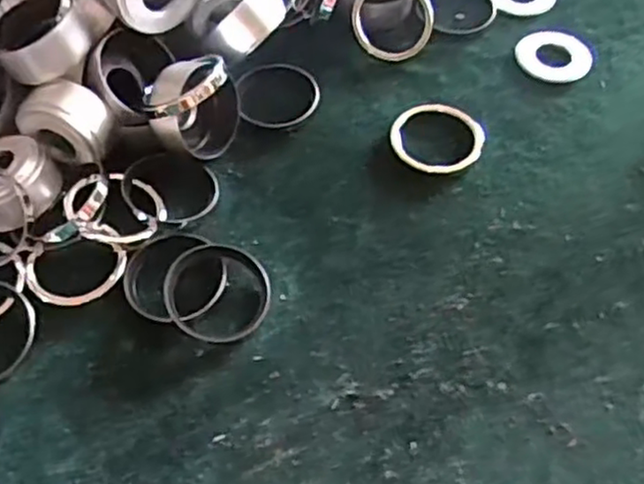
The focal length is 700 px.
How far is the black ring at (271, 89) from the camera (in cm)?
55.4
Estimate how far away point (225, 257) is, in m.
0.447
